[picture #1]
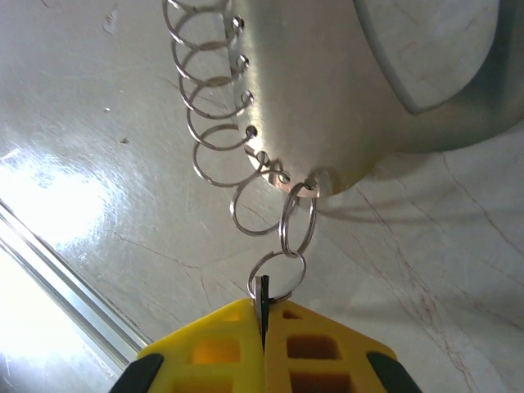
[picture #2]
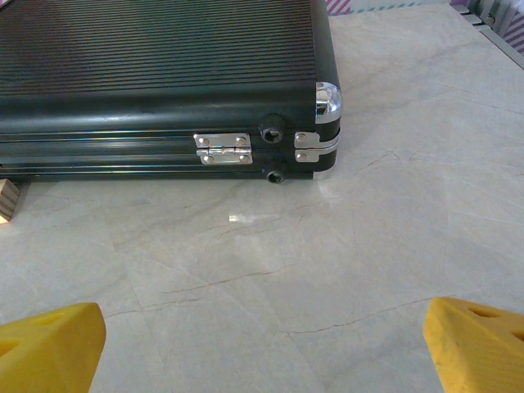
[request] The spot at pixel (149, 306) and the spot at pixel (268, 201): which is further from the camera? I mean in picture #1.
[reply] the spot at pixel (149, 306)
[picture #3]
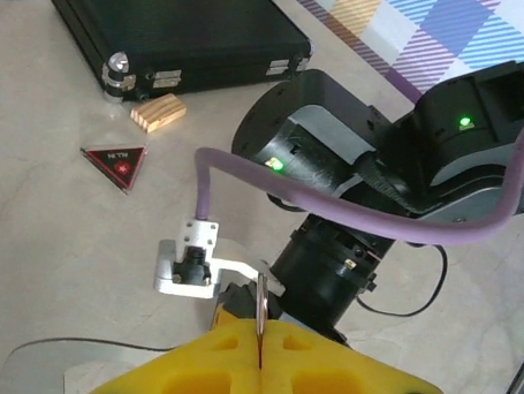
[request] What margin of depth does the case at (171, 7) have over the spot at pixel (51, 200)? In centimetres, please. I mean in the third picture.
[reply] 14.2 cm
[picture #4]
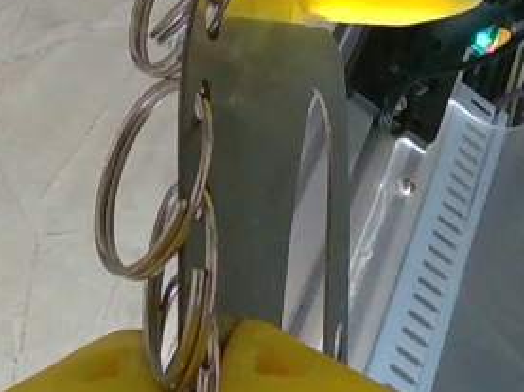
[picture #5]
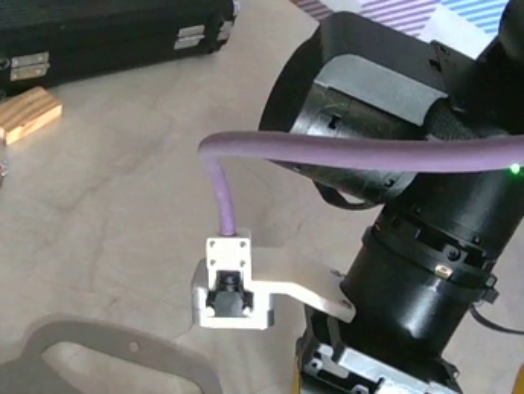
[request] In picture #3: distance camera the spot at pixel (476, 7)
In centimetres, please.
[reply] 71.7 cm
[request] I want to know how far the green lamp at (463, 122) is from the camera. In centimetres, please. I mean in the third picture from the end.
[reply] 24.6 cm
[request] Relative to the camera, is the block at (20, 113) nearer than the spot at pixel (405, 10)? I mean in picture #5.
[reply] yes
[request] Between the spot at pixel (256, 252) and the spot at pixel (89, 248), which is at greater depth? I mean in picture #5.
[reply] the spot at pixel (89, 248)
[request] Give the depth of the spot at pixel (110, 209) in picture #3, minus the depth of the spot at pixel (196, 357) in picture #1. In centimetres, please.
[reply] 35.4 cm
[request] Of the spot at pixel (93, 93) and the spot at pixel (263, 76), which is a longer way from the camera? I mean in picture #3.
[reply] the spot at pixel (263, 76)
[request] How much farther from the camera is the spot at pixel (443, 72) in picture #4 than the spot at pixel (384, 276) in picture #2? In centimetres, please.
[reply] 33.0 cm
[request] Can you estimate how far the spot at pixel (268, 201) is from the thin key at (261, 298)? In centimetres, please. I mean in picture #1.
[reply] 3.8 cm
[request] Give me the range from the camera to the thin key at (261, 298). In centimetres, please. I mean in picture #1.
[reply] 8.5 cm
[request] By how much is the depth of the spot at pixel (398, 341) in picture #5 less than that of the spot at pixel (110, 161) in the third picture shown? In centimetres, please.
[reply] 16.7 cm
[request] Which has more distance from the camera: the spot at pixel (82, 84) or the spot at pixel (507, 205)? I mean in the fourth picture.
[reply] the spot at pixel (507, 205)
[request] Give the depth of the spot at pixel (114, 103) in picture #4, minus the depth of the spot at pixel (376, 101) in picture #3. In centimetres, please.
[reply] -33.5 cm
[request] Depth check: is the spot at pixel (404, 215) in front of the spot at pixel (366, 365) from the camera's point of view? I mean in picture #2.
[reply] no
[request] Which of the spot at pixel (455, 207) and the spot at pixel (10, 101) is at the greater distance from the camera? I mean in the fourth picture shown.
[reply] the spot at pixel (455, 207)
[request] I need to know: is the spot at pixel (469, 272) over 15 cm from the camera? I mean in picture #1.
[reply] no
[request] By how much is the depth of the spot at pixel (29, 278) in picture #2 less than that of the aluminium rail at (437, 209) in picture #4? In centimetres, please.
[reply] 28.8 cm
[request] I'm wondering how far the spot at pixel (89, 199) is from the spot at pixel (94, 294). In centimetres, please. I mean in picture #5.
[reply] 8.3 cm
